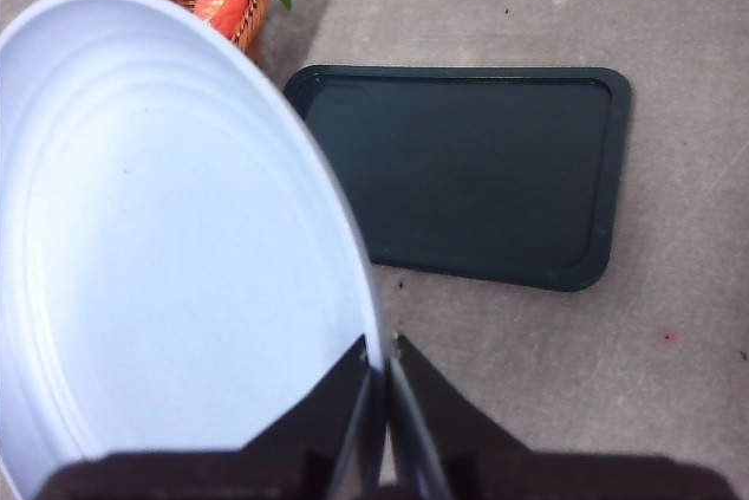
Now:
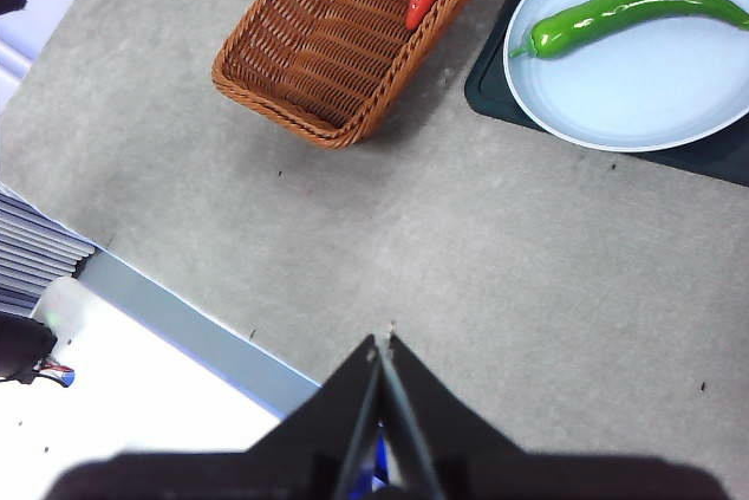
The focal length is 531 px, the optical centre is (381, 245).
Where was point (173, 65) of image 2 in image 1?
out of view
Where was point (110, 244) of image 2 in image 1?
out of view
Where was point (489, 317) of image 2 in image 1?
hidden
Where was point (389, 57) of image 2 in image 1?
hidden
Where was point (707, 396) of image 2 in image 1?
out of view
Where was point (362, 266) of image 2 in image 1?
hidden
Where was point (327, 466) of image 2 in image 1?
on the gripper
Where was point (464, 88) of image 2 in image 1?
hidden
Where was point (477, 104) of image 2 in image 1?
hidden
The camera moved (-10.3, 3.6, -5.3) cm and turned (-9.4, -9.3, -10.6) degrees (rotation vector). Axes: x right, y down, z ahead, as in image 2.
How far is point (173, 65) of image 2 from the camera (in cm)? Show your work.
In image 1: out of view, so can't triangulate
Depth by eye ≈ 63.1 cm
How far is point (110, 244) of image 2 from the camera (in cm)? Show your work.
In image 1: out of view, so can't triangulate
Depth by eye ≈ 57.3 cm
